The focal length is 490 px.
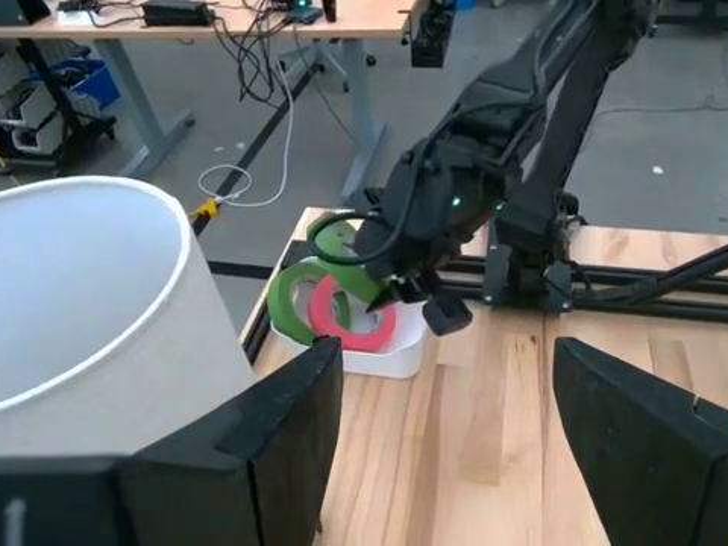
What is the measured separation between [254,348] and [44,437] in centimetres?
51.3

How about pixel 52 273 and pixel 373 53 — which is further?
pixel 373 53

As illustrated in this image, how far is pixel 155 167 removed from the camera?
2774 millimetres

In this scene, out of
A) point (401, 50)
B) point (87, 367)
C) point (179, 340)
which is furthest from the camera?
point (401, 50)

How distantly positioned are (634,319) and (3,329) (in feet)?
2.264

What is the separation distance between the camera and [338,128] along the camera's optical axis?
9.346ft

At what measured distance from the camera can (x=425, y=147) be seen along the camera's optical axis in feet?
1.235

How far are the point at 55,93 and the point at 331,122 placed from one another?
1.424 meters

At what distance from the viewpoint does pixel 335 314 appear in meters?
0.636

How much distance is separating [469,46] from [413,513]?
3.546 metres

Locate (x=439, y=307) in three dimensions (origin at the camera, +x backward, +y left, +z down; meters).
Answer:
(-0.467, -0.073, 0.033)

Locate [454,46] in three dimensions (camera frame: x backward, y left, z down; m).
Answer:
(-3.475, -0.654, -1.624)

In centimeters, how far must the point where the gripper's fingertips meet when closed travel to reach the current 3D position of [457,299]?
38.5

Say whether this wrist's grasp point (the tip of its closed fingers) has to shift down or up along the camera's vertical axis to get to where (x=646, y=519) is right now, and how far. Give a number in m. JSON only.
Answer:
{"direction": "down", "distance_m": 0.017}

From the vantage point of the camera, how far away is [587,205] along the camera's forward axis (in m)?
2.172

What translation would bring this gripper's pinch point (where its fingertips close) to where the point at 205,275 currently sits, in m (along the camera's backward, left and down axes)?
(-0.151, 0.100, -0.019)

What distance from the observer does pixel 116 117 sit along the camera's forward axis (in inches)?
125.21

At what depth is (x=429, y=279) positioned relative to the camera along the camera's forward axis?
481mm

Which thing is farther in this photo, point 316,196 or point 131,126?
point 131,126

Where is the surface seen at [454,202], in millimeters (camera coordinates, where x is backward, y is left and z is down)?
(-378, -71, -55)

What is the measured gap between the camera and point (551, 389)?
0.602 metres

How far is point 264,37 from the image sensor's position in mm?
1851

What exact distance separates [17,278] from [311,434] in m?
0.289

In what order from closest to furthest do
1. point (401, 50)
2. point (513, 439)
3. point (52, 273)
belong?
point (52, 273)
point (513, 439)
point (401, 50)

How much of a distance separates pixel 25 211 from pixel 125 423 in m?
0.152

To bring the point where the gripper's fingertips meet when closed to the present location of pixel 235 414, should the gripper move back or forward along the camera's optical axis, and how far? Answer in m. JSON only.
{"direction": "back", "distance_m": 0.036}

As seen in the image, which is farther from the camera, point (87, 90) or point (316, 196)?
point (87, 90)
